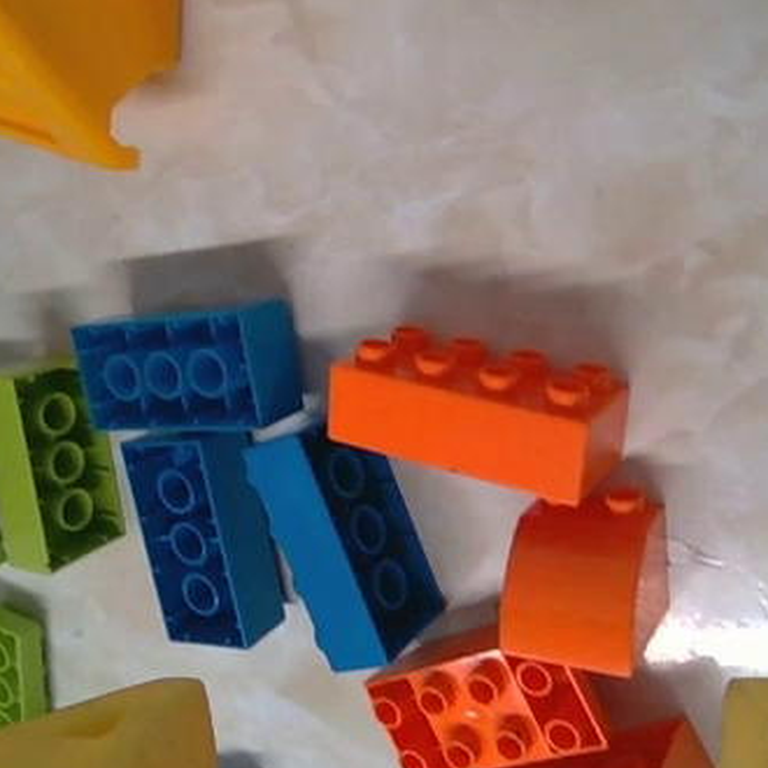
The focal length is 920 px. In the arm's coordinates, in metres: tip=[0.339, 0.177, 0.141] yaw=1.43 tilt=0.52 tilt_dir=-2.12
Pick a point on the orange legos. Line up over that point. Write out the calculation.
Orange legos: at (478, 415)
Spot straight below the gripper: (735, 404)
Error right in the image ≈ -0.049 m
Error up in the image ≈ 0.000 m
Image right, in the arm's axes = (cos(yaw), sin(yaw)) = (cos(1.43), sin(1.43)) = (0.140, 0.990)
Image up, in the arm's axes = (-sin(yaw), cos(yaw)) = (-0.990, 0.140)
Move = error right · image right + error up · image up = -0.049 · (0.140, 0.990) + 0.000 · (-0.990, 0.140) = (-0.007, -0.049) m
New position = tip + move = (0.339, 0.177) + (-0.007, -0.049) = (0.332, 0.128) m
Length of the move = √((-0.007)² + (-0.049)²) = 0.049 m
Lined up before moving (within 0.02 m)? 0.049 ≥ 0.02, so no
